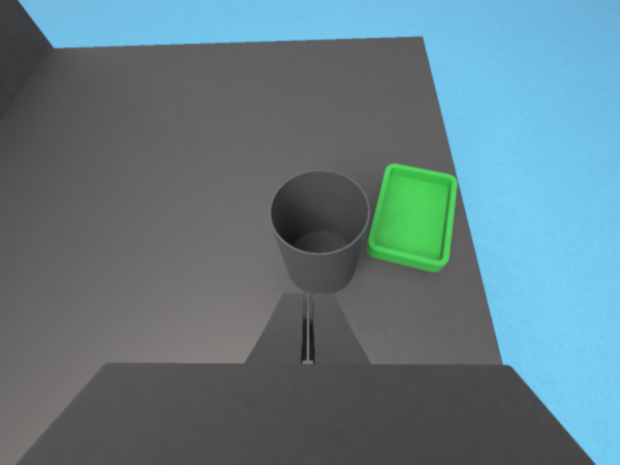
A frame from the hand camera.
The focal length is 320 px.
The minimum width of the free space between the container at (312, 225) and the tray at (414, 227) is 1.4cm.
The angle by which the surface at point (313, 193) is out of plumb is 1 deg.
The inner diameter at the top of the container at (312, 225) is 8.2cm.
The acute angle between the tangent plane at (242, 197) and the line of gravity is 90 deg.
